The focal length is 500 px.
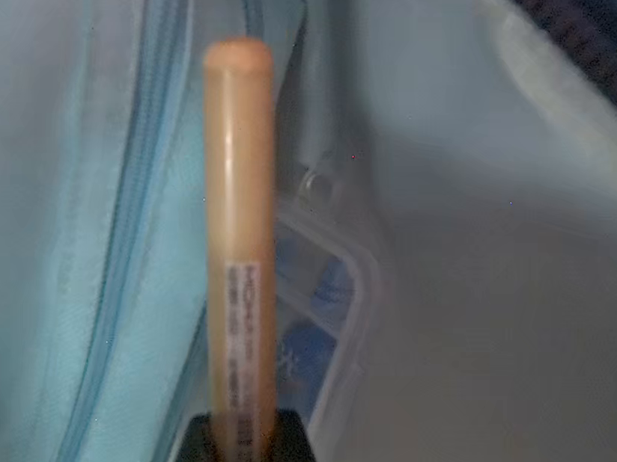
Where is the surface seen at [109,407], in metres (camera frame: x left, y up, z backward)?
(0.043, -0.035, -0.111)

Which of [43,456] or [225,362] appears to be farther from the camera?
[43,456]

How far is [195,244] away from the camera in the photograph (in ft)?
0.350

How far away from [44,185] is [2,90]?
0.019 meters

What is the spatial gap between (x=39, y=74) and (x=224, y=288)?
55 millimetres

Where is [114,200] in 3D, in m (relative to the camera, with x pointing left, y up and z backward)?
(0.040, 0.006, -0.100)

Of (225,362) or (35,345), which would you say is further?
(35,345)

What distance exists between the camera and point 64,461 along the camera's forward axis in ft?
0.369

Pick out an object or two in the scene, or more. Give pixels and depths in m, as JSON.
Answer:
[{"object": "tan pen-like stick", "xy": [239, 173], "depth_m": 0.077}, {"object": "light-blue pencil case", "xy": [22, 249], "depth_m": 0.101}]

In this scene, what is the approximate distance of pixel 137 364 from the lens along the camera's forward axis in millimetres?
110

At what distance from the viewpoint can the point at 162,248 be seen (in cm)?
10.6

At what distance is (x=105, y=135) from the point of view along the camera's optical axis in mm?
96

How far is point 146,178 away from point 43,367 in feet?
0.147

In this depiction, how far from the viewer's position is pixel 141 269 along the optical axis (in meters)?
0.106

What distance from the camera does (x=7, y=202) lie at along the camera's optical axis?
0.317 feet

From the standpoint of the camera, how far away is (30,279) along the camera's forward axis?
0.338ft
